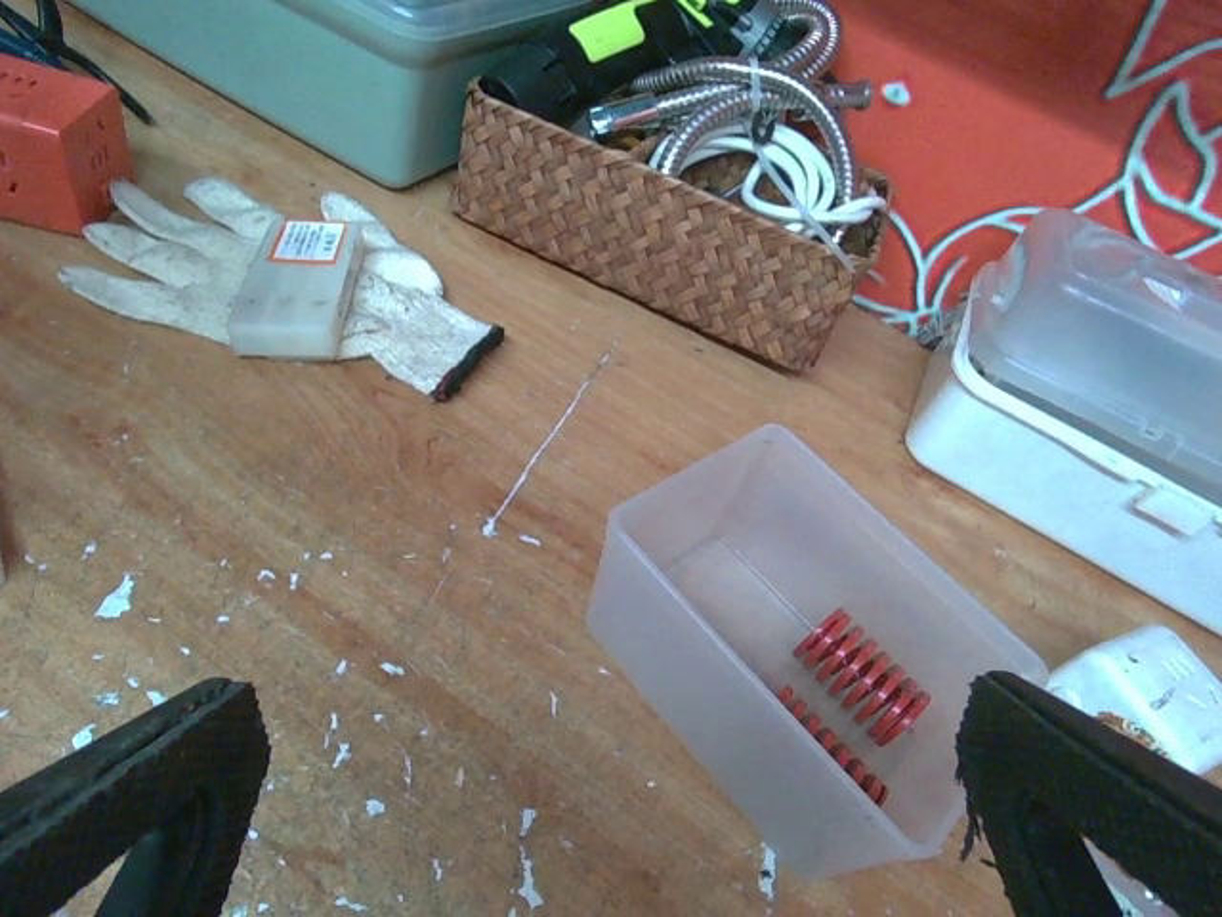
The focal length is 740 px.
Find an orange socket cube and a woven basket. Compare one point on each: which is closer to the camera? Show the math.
Orange socket cube: at (65, 151), depth ≈ 34.7 cm
Woven basket: at (569, 199), depth ≈ 44.6 cm
Comparison: 34.7 < 44.6
Answer: orange socket cube
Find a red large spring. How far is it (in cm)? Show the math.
Position in the image: (837, 650)
Edge pixels: (842, 698), (886, 653)
Size in the image = √((886 - 842)² + (698 - 653)²) = 63 px
Physical size ≈ 2.6 cm
Depth = focal length · physical size / size in the image = 740 · 2.6 / 63 = 30.5 cm
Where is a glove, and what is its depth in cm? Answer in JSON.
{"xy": [426, 342], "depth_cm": 39.1}
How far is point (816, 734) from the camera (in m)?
0.281
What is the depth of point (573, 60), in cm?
43.9
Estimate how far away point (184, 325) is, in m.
0.356
